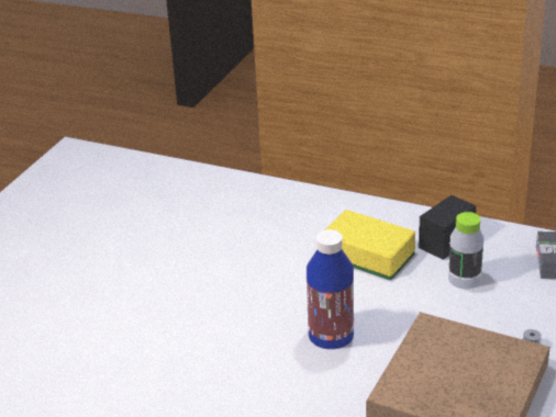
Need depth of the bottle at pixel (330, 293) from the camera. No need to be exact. 126 centimeters
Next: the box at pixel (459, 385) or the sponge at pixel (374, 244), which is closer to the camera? The box
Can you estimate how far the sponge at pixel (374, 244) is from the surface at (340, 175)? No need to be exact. 149 centimeters
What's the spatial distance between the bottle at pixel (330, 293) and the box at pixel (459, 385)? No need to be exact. 18 centimeters
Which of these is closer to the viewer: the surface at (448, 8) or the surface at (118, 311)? The surface at (118, 311)
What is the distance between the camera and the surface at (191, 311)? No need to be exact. 138 centimeters
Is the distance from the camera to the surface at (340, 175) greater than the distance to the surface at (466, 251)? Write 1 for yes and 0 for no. 1
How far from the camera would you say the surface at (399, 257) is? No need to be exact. 141 centimeters
